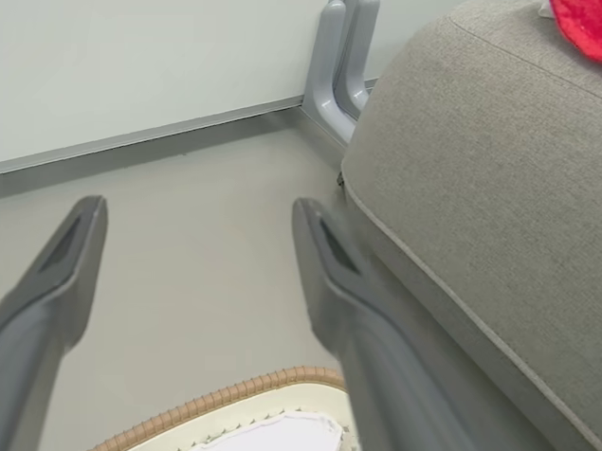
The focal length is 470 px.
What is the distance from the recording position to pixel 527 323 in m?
0.442

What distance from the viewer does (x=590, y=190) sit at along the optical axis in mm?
376

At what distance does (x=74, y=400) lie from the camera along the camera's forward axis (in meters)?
0.440

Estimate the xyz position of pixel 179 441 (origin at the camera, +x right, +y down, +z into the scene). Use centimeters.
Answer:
(-8.7, 15.7, 33.7)

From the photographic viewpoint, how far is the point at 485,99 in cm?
42.0

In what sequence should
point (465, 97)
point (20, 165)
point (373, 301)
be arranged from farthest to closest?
point (20, 165), point (465, 97), point (373, 301)

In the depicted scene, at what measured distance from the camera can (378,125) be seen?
51.2cm

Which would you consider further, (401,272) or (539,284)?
(401,272)

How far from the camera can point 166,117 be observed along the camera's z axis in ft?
2.105

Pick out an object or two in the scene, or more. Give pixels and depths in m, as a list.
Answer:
- metal post (350, 30): 0.744 m

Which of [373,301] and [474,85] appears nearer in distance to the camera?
[373,301]

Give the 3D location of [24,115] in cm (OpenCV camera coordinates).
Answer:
(-33.6, -13.5, 50.6)

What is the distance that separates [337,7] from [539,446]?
0.582 meters

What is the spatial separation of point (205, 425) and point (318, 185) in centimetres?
46.6

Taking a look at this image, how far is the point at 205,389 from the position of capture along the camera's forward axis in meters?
0.487

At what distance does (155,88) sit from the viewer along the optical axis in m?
0.596

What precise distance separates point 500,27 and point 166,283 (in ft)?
1.414

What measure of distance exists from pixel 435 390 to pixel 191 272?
534 millimetres
